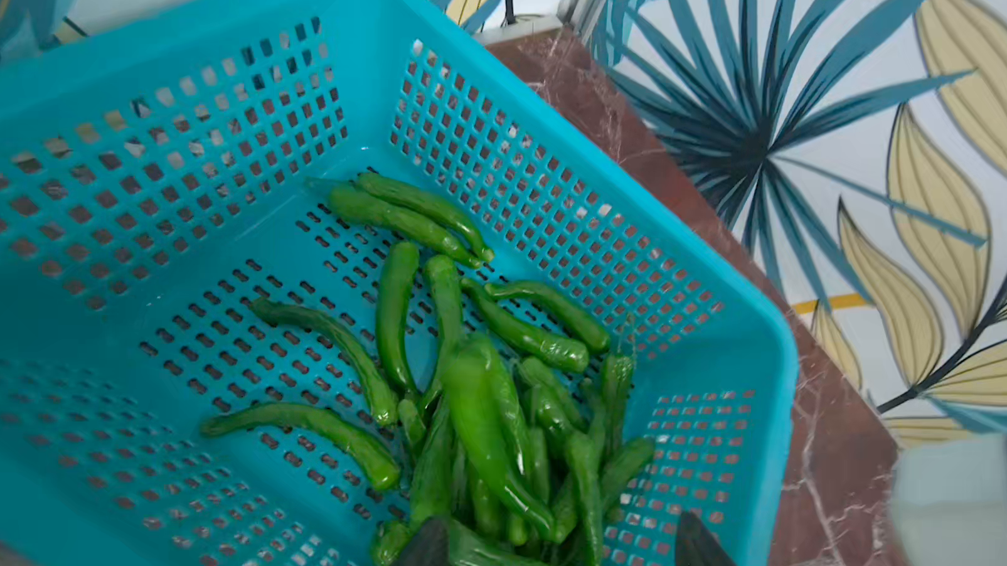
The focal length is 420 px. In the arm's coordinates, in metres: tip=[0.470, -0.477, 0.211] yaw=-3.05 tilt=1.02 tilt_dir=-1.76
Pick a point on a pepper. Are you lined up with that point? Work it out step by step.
Pepper: pixel (357, 443)
Where the gripper would land if it went straight down: (430, 534)
Gap right in the image ~ -0.046 m
Gap up in the image ~ 0.040 m
Image right, in the arm's axes = (cos(yaw), sin(yaw)) = (cos(-3.05), sin(-3.05)) = (-0.996, -0.091)
Image up, in the arm's axes = (-sin(yaw), cos(yaw)) = (0.091, -0.996)
Move = gap right * image right + gap up * image up = -0.046 * (-0.996, -0.091) + 0.040 * (0.091, -0.996) = (0.049, -0.036) m
Target = tip + move = (0.470, -0.477) + (0.049, -0.036) = (0.519, -0.513) m
Distance to move = sqrt(0.049**2 + (-0.036)**2) = 0.061 m
Lined up (within 0.02 m)? 0.061 >= 0.02, so no
